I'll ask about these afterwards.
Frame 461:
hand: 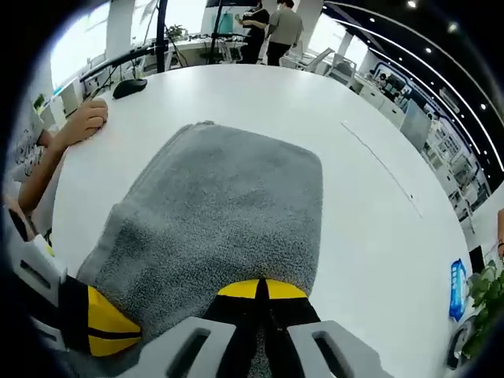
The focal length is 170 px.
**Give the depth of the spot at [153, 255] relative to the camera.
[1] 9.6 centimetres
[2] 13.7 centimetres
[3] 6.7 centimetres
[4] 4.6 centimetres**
1

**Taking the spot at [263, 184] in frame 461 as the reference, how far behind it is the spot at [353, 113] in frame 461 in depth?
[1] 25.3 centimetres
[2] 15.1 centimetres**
1

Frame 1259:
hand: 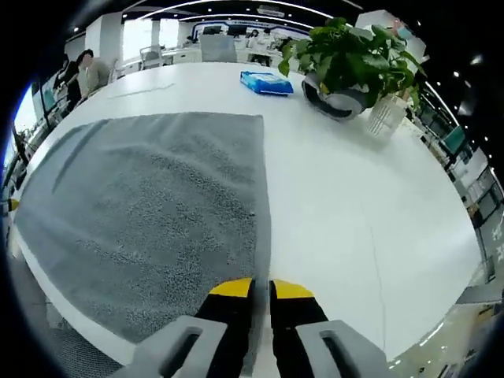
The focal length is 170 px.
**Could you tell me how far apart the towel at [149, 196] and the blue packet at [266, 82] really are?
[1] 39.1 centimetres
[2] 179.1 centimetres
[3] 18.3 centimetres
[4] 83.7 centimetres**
1

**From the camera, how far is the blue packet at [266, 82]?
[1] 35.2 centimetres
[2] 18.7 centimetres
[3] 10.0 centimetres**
1

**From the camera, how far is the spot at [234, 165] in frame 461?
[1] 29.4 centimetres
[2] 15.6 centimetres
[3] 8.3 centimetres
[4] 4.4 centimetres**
2

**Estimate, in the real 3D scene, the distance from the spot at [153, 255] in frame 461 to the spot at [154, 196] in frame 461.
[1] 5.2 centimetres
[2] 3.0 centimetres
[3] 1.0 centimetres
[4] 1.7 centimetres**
1

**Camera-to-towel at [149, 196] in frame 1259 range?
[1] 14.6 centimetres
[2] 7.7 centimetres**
1

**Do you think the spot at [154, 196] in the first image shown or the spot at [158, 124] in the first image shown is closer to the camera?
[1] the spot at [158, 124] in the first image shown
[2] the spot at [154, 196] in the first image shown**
2

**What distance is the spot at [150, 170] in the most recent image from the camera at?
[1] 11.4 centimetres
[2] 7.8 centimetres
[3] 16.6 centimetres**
3

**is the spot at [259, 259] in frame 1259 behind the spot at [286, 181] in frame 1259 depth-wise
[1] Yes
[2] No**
2

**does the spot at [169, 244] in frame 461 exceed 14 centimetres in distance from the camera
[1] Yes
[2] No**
2

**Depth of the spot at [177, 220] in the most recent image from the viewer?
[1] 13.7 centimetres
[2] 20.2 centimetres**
1

